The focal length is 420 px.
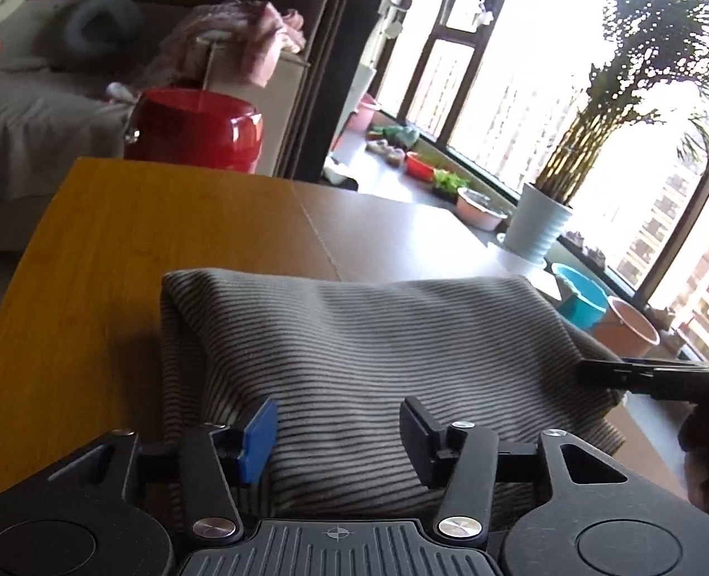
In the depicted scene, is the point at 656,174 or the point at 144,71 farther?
the point at 656,174

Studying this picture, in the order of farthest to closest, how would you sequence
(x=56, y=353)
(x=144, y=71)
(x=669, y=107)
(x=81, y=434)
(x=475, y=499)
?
(x=669, y=107) → (x=144, y=71) → (x=56, y=353) → (x=81, y=434) → (x=475, y=499)

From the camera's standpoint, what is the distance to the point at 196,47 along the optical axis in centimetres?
80.6

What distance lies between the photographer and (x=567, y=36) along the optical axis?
2.069 metres

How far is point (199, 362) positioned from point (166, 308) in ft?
0.142

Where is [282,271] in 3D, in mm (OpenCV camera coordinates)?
(-59, -14, 343)

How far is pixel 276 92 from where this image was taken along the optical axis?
90.6 cm

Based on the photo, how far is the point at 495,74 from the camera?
2.669m

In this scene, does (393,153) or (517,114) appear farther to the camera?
(393,153)

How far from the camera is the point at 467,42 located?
281.7 centimetres

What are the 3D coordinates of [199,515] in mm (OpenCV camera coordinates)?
(-27, 40, 62)

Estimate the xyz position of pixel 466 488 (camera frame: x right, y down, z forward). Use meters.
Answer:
(0.022, 0.039, 0.073)

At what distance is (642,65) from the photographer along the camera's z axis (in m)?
1.463

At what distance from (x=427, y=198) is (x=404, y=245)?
2.173 metres

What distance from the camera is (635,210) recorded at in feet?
5.919

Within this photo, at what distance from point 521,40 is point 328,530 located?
318.1cm

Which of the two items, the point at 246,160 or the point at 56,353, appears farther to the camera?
the point at 246,160

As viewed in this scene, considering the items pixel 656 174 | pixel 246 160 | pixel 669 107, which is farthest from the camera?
pixel 656 174

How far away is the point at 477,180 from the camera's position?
2719mm

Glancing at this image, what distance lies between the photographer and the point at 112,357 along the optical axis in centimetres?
21.1

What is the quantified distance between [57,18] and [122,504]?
1.605 metres

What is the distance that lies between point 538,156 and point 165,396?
2.743 meters

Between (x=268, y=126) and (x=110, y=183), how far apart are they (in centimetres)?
64.8
